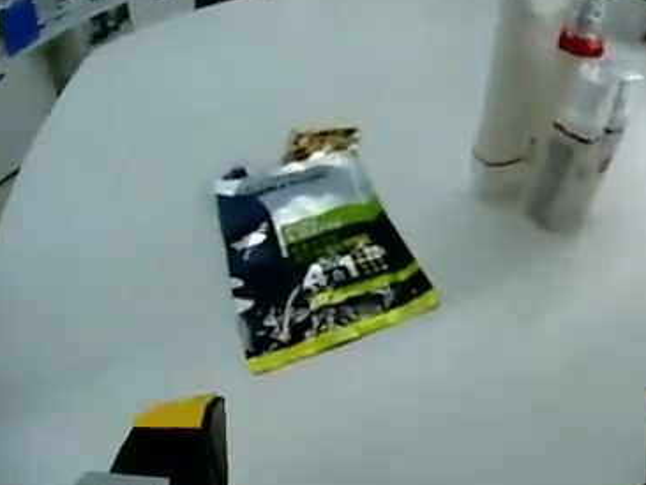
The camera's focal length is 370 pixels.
In this image, is the spot at pixel x=385, y=254 over 0.14m away from the camera? (yes/no)
=> Yes
In this image, is the spot at pixel x=480, y=471 over 0.093m away from the camera? (yes/no)
=> Yes
In this image, is the spot at pixel x=187, y=6 over 1m away from the camera? (yes/no)
=> Yes
In this image, is the spot at pixel x=339, y=223 over 0.15m away from the camera? (yes/no)
=> Yes
In this image, is the spot at pixel x=214, y=201 over 0.63m away from the camera? (yes/no)
=> No
In this image, is the spot at pixel x=175, y=149 over 0.8m away from the camera? (yes/no)
=> No
